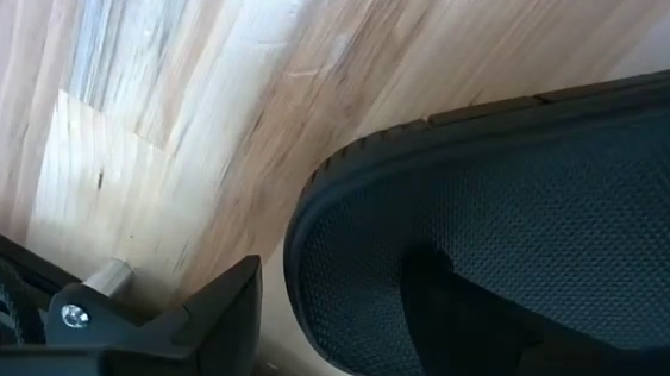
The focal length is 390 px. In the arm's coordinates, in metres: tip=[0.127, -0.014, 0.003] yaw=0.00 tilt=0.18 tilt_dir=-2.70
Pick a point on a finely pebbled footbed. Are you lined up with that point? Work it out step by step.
Finely pebbled footbed: at (534, 226)
Going straight down, the gripper lands at: (335, 270)
Error right in the picture: about 0.050 m
Error up in the picture: about 0.016 m
Picture right, in the arm's axes = (cos(yaw), sin(yaw)) = (cos(0.00), sin(0.00)) = (1.000, 0.000)
Picture up, in the arm's axes = (-sin(yaw), cos(yaw)) = (0.000, 1.000)
Move = error right * picture right + error up * picture up = 0.050 * (1.000, 0.000) + 0.016 * (0.000, 1.000) = (0.050, 0.016) m
Target = tip + move = (0.127, -0.014) + (0.050, 0.016) = (0.177, 0.002) m
Length of the move = sqrt(0.050^2 + 0.016^2) = 0.052 m
Lined up (within 0.02 m)? 0.052 >= 0.02, so no
